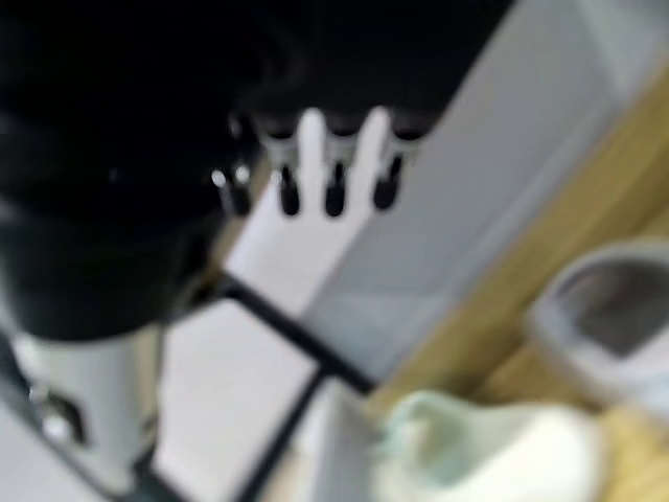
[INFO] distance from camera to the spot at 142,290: 0.08 meters
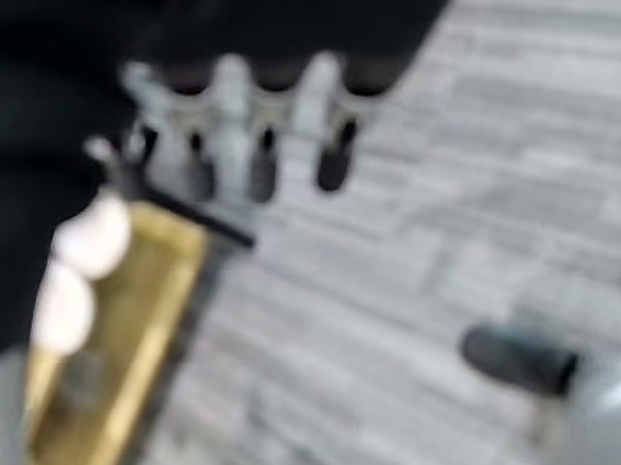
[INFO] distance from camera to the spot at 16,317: 0.08 meters
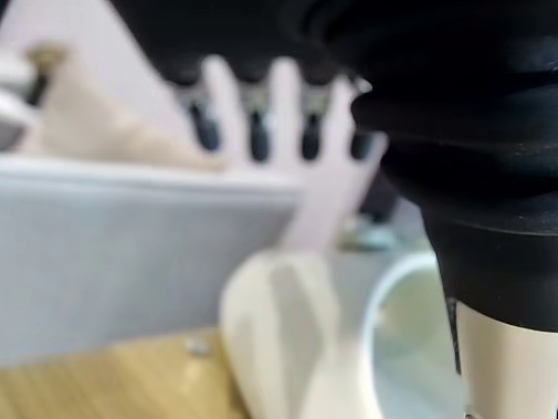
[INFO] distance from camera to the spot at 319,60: 0.10 meters
